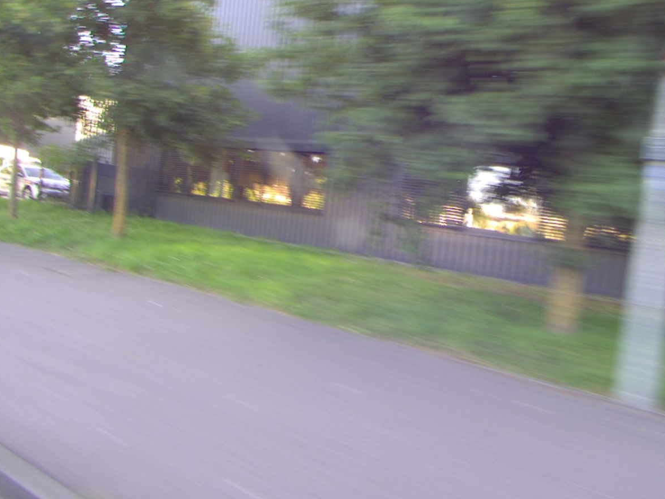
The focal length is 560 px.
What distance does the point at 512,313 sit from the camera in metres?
8.04

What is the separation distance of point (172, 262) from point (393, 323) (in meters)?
4.88

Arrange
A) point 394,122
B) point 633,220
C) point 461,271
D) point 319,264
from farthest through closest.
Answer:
point 461,271 → point 319,264 → point 394,122 → point 633,220

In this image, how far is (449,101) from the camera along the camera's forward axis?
4689 mm

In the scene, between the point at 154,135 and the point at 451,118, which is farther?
the point at 154,135

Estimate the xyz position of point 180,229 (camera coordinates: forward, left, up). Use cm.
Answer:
(1745, 445, 59)

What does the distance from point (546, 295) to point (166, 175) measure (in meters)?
14.6

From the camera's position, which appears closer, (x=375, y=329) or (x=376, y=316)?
(x=375, y=329)

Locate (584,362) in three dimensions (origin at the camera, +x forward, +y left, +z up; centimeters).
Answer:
(577, -275, -120)

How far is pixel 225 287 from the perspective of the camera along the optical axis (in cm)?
861

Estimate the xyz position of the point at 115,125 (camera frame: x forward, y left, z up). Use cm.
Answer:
(1058, 382, 214)

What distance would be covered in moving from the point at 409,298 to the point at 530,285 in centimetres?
502

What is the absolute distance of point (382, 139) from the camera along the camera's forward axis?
6.09 m

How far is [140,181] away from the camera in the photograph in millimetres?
21182

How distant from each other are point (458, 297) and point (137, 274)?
530cm

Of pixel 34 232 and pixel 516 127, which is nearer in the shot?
pixel 516 127

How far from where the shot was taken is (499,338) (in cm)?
649

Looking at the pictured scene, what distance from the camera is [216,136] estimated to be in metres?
11.6

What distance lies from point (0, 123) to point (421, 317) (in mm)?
12202

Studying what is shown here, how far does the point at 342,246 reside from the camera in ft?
50.5

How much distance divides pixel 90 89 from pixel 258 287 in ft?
14.3

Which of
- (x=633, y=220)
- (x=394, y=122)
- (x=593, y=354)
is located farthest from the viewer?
(x=593, y=354)

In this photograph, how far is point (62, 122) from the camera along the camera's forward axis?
1247 centimetres
